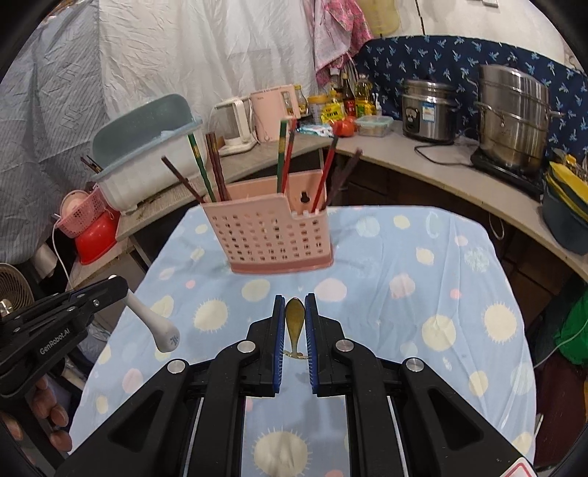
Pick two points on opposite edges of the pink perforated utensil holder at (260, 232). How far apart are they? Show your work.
True size ≈ 15.9 cm
Edges: (260, 178), (273, 273)
Apparent size = sqrt((273 - 260)^2 + (273 - 178)^2) = 96 px
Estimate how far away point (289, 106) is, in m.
0.806
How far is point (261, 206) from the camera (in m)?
0.304
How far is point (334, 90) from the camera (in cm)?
89.4
